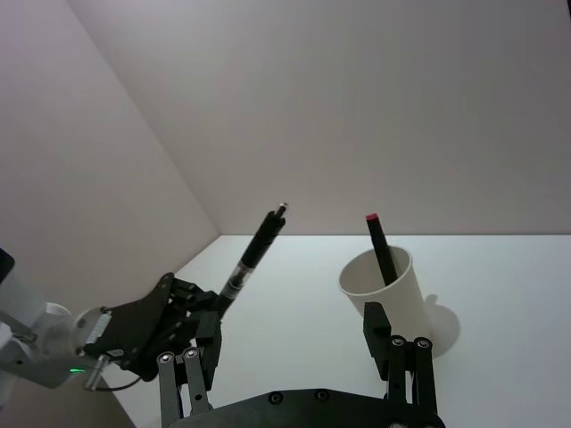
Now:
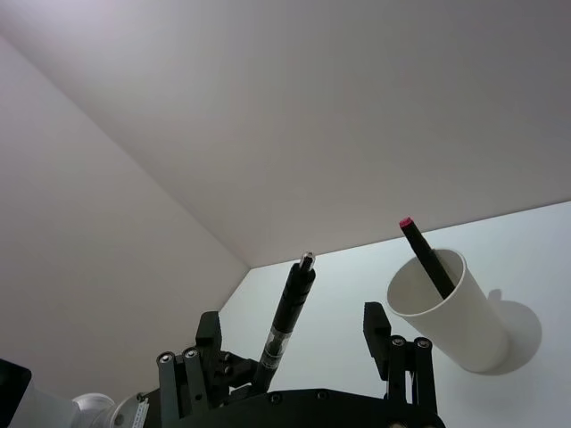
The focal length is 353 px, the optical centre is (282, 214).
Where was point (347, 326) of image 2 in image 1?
[298, 301]
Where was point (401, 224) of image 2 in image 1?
[367, 217]
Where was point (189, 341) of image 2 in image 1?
[146, 286]
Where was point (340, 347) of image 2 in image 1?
[287, 317]
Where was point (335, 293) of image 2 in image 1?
[294, 271]
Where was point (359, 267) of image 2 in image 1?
[322, 253]
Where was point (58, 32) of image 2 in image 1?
out of view
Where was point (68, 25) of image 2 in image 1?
out of view
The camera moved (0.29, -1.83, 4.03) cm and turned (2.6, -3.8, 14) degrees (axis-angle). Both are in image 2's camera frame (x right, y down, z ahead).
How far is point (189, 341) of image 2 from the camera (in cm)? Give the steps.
Match in image 1: (146, 286)
Lens distortion: small
Without the rotation = (146, 286) rotated by (-2.6, 3.8, -14) degrees = (194, 329)
Shift in y = 329 - 341 = -12 px
Pixels from centre = 329 - 214 = 115 px
Depth = (focal length · move down - pixels from centre · move ahead) / shift = (353 · (-1.83) - 115 · 4.03) / (-12) = (-645.99 - 463.45) / (-12) = -1109.44 / (-12) = 92.5 cm
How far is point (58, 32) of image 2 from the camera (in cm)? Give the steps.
Match in image 1: out of view, so can't triangulate
Depth ≈ 73.9 cm
